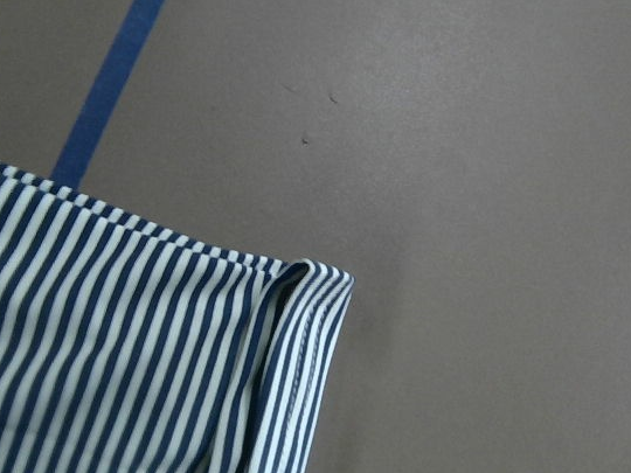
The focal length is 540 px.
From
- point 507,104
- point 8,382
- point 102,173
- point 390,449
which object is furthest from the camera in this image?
point 507,104

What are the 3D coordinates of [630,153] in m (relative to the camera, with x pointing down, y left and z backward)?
(-0.039, -0.146, -0.253)

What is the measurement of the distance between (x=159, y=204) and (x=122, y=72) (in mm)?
50

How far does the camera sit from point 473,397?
219mm

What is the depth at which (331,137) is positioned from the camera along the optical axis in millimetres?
212

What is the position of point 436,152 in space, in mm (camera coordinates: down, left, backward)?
(-35, -50, -225)

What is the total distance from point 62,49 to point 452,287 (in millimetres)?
172

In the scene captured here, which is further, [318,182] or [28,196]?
[318,182]

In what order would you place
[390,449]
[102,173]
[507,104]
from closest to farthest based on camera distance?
1. [102,173]
2. [390,449]
3. [507,104]

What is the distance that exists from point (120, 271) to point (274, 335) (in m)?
0.056

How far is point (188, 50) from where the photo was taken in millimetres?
199

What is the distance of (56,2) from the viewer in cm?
18.7

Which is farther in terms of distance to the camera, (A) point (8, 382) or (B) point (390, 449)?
(B) point (390, 449)

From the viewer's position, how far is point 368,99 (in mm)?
218

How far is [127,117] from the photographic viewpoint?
191 millimetres

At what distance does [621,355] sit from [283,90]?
0.185 m

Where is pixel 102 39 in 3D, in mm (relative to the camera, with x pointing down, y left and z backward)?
(-71, 77, -190)

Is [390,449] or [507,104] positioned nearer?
[390,449]

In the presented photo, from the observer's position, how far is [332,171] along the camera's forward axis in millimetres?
211

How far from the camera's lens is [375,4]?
0.223m

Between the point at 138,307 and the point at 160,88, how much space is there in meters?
0.080

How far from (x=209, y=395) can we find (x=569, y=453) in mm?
153

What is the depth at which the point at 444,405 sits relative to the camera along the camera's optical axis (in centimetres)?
21.5
